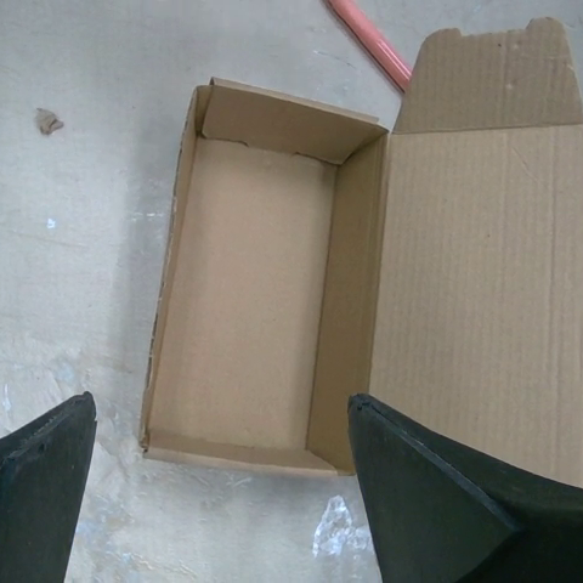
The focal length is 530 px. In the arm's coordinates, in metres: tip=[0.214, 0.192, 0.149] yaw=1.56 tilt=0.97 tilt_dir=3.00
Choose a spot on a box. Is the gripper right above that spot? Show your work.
Box: pixel (468, 266)
Going straight down, the gripper lands at: (176, 384)
Error right in the image: about 0.128 m
Error up in the image: about 0.054 m
Image right, in the arm's axes = (cos(yaw), sin(yaw)) = (cos(1.56), sin(1.56)) = (0.011, 1.000)
Image up, in the arm's axes = (-sin(yaw), cos(yaw)) = (-1.000, 0.011)
Move = error right * image right + error up * image up = 0.128 * (0.011, 1.000) + 0.054 * (-1.000, 0.011) = (-0.053, 0.129) m
Target = tip + move = (0.214, 0.192) + (-0.053, 0.129) = (0.161, 0.321) m
Length of the move = sqrt((-0.053)^2 + 0.129^2) = 0.139 m
Lined up (within 0.02 m)? 0.139 >= 0.02, so no
